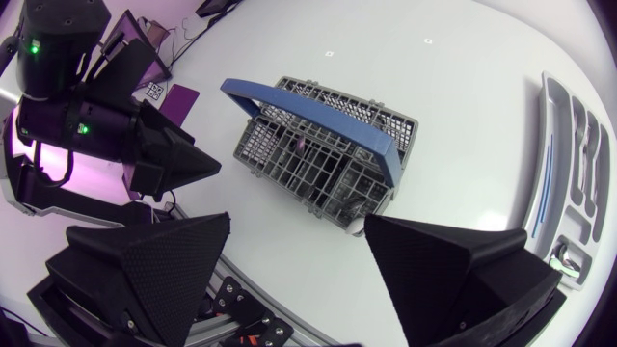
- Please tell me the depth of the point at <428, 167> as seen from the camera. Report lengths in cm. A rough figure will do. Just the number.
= 31
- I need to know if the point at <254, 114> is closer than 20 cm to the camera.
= No.
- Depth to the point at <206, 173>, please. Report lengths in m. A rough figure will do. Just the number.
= 0.19
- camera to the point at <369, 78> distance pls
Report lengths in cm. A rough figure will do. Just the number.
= 40
